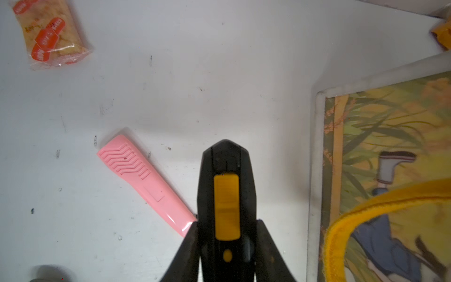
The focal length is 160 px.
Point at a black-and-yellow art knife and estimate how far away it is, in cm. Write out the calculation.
Pixel: (225, 192)
Endpoints: (197, 211), (256, 210)
Size in the image = √((256 − 197)² + (211 − 210)²) = 59 px
Actual size ≈ 3.0 cm
Depth = focal length × actual size / size in the image = 160 × 3.0 / 59 = 8.1 cm
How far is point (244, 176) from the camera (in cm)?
8.2
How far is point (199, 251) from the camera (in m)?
0.082
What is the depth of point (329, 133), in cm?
22.5
